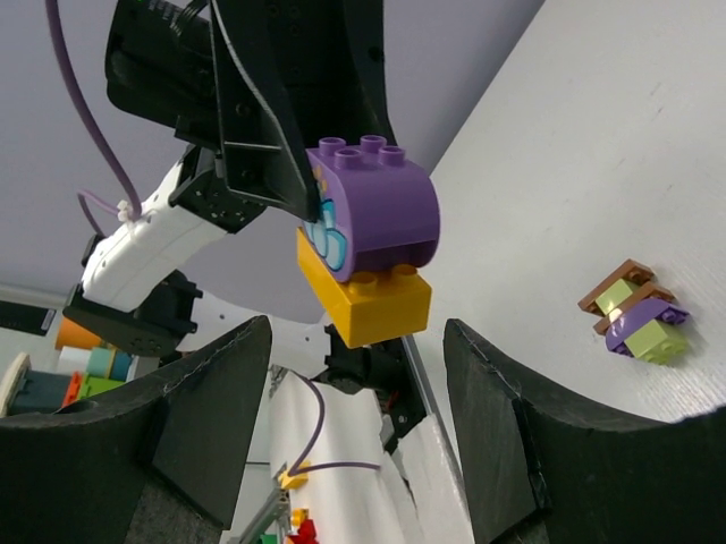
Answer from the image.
Pushing the purple lego seen at x=379, y=223 to the yellow-green lego seen at x=656, y=342 moves it, in depth from the camera, farther
The sideways direction that takes the gripper toward the yellow-green lego seen at x=656, y=342 is right.
The purple lego seen at x=379, y=223, compared to the yellow-green lego seen at x=656, y=342, appears on the left side in the image.
